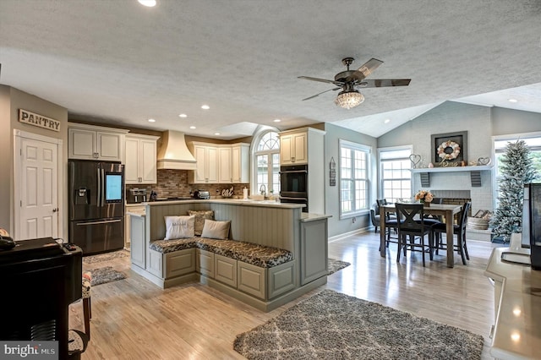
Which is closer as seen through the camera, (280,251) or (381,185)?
(280,251)

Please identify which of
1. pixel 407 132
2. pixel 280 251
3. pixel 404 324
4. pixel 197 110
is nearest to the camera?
pixel 404 324

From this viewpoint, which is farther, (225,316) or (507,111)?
(507,111)

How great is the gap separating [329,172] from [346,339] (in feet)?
14.1

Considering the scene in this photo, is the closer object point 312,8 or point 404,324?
point 312,8

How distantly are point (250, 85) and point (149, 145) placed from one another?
3.90 m

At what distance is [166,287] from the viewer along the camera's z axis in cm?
367

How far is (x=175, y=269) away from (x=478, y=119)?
7.37 m

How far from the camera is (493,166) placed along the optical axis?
6.42 metres

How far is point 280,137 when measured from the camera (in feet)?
21.4

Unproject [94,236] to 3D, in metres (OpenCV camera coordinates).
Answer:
(-3.33, 1.06, 5.26)

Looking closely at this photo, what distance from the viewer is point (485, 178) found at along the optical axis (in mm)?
6559

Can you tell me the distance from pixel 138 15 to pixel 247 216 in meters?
2.60

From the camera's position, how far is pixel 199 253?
12.9 feet

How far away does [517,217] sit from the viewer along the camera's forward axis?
5852mm

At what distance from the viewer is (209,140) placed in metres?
8.16

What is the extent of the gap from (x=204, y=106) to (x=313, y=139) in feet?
7.92

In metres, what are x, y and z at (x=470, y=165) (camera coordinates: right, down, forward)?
(4.81, -0.36, 6.69)

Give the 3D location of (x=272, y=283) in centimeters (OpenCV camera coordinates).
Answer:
(2, 114, 305)

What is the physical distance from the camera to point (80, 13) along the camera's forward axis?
2.09 meters

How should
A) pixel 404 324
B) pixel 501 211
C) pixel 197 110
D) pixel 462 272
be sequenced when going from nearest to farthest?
pixel 404 324, pixel 462 272, pixel 197 110, pixel 501 211

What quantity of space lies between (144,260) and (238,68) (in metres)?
3.00

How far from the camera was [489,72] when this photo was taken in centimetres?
325
